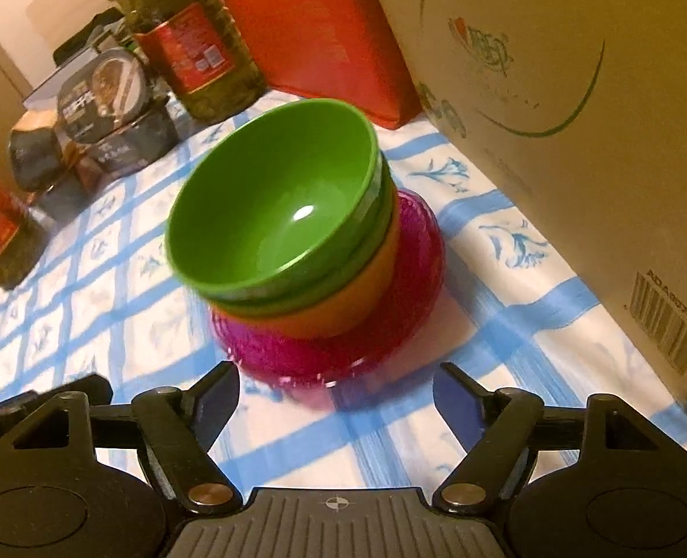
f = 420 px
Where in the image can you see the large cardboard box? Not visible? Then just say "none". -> (597, 87)
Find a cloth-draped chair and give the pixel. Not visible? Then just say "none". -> none
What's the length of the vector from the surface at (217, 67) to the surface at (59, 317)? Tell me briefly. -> Looks like 45.1 cm.
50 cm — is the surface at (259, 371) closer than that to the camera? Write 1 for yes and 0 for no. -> 1
